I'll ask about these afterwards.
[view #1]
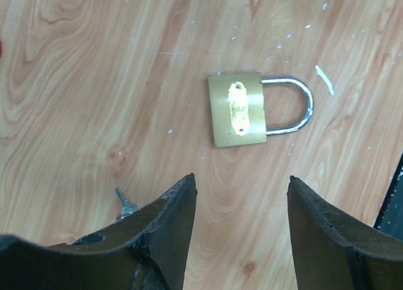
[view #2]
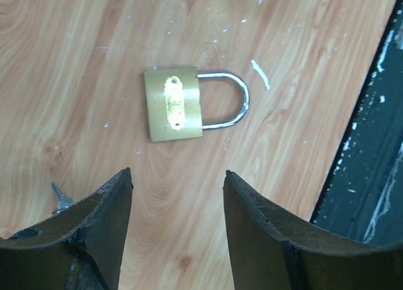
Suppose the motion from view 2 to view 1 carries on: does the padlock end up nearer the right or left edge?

Right

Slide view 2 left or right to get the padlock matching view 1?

Right

